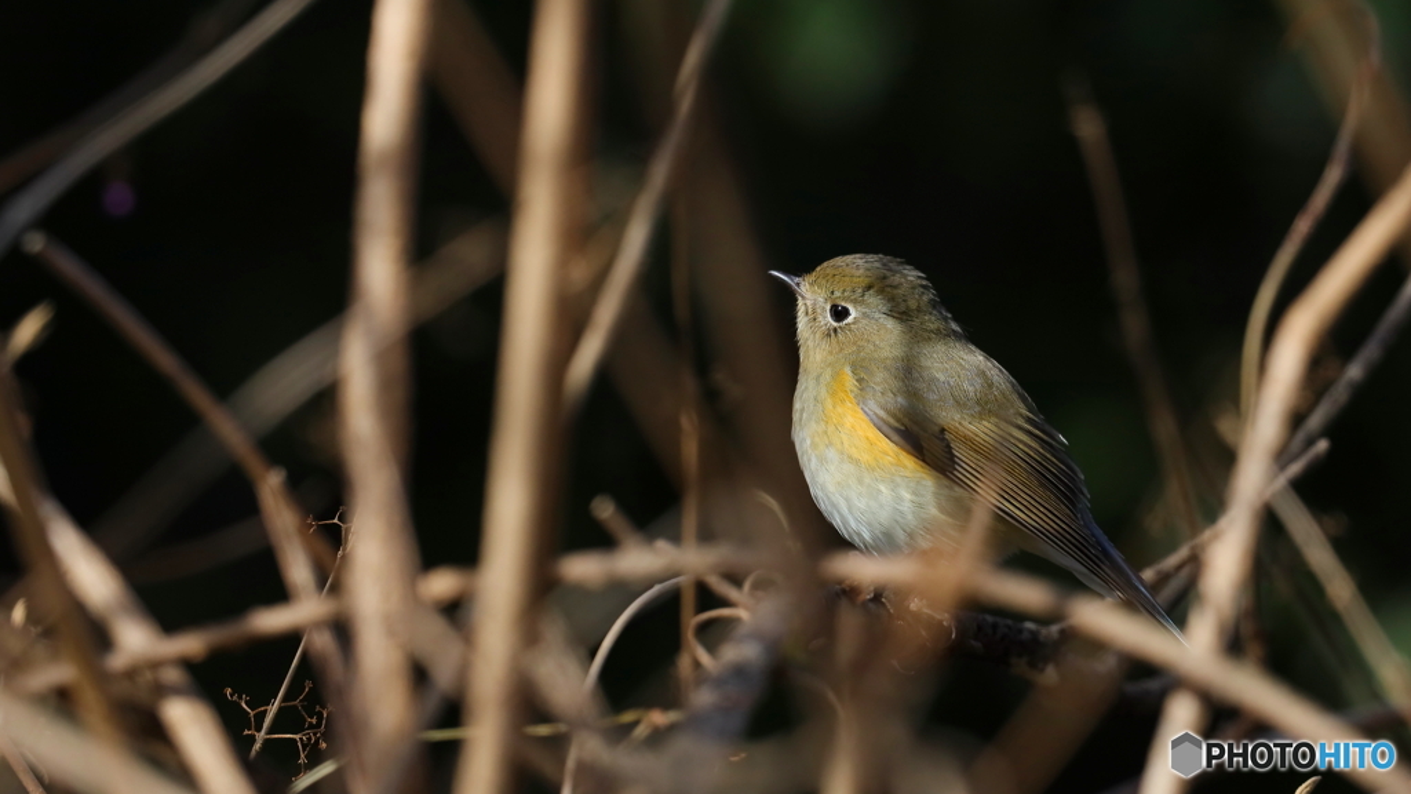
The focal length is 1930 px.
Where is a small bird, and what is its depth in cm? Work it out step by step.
Pixel: (932, 430)
Edges: (770, 275), (1177, 636)
Apparent size = √((1177 - 770)² + (636 - 275)²) = 544 px
Real size ≈ 12.5 cm
Depth = focal length × real size / apparent size = 1930 × 12.5 / 544 = 44.3 cm
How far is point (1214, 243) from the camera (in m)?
0.573
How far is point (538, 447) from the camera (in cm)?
18.8
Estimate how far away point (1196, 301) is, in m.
0.571
